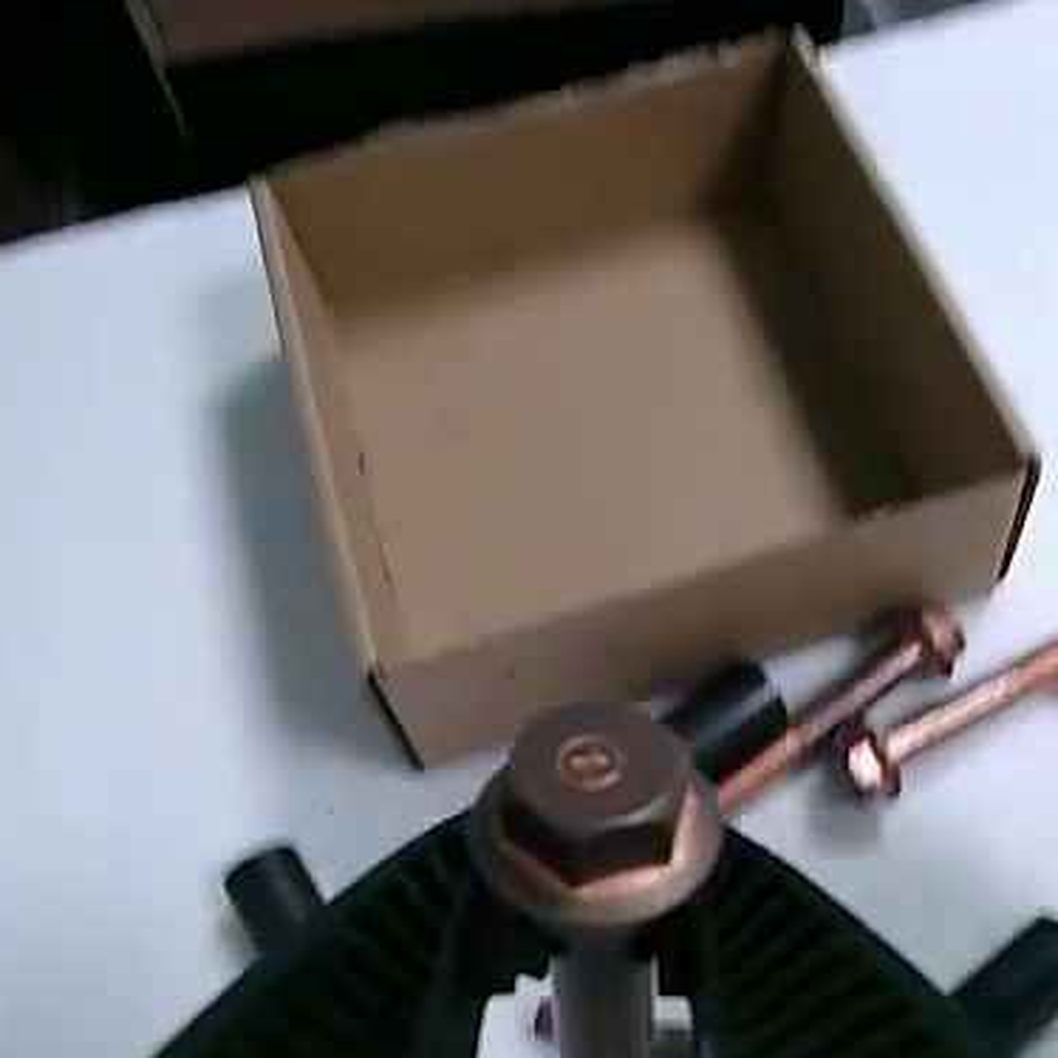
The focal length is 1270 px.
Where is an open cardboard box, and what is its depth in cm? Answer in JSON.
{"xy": [626, 411], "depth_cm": 37.5}
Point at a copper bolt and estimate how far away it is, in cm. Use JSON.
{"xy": [601, 932], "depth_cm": 11.6}
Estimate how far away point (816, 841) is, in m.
0.300
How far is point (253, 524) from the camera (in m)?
0.364
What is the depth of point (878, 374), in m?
0.355
